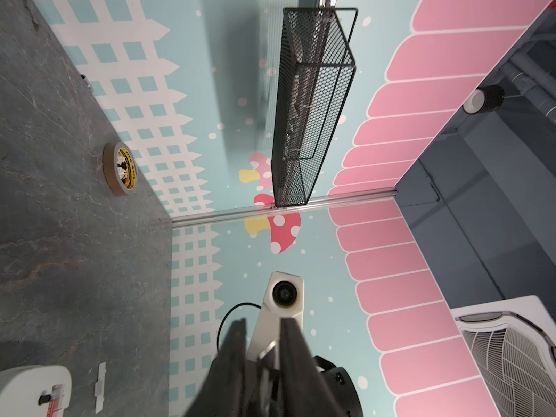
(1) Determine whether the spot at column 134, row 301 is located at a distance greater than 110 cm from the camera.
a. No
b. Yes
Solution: a
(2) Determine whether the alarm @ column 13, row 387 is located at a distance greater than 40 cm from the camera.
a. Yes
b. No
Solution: b
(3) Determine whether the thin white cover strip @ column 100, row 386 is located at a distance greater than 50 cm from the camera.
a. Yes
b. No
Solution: b
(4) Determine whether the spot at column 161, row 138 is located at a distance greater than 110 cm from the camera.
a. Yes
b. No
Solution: b
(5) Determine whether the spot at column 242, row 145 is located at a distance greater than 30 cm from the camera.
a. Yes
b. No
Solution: a
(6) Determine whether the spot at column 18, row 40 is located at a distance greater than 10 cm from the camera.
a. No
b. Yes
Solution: b
